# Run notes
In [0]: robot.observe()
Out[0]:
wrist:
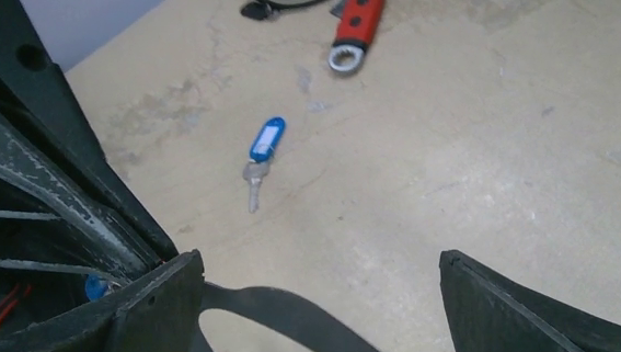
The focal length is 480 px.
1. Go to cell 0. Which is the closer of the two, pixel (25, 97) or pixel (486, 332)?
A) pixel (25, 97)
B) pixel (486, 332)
B
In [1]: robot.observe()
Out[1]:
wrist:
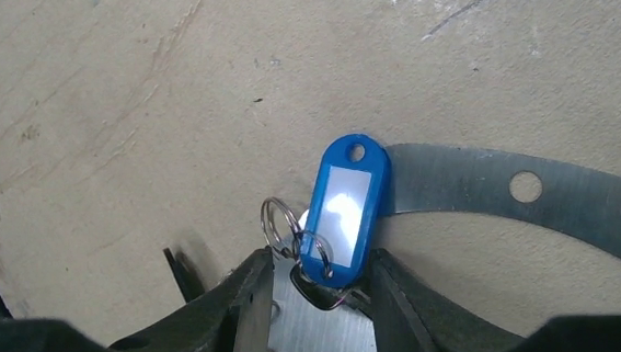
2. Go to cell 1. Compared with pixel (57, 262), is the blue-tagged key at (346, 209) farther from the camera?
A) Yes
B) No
B
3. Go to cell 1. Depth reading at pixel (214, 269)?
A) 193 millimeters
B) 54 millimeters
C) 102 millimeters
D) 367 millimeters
A
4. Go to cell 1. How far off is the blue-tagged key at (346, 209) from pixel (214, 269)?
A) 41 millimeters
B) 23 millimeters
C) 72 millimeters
C
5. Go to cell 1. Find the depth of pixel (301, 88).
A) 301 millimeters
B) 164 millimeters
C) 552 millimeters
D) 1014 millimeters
B
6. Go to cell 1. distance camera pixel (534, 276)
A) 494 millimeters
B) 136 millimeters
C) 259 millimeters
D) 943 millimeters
B
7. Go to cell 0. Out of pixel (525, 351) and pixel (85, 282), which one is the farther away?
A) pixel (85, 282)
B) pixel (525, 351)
A
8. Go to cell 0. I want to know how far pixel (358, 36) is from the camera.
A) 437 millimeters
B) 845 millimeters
A
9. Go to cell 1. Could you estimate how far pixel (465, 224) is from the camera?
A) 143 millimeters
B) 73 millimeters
A
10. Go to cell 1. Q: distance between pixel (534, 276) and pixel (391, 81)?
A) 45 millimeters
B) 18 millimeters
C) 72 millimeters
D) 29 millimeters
C
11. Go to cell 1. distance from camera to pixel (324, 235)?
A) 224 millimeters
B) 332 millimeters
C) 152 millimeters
C
